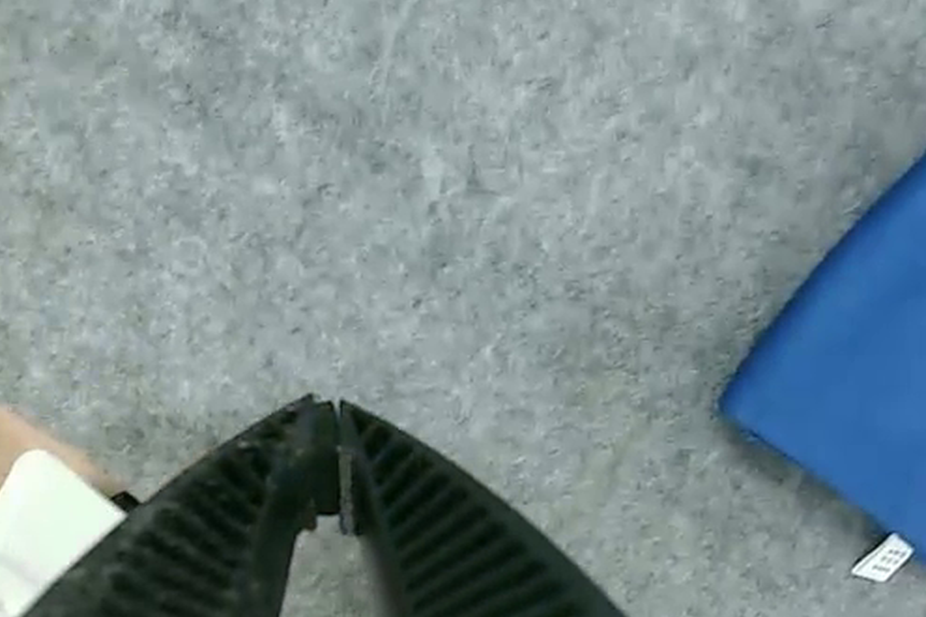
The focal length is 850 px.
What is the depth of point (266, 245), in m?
0.215
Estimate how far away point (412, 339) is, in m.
0.228
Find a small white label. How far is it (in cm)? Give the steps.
Position in the image: (880, 558)
Edge pixels: (863, 579), (906, 540)
Apparent span = √((906 - 863)² + (579 - 540)²) = 58 px
Actual span ≈ 1.8 cm
Depth = focal length · actual span / apparent span = 850 · 1.8 / 58 = 26.4 cm
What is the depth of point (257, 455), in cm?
12.0
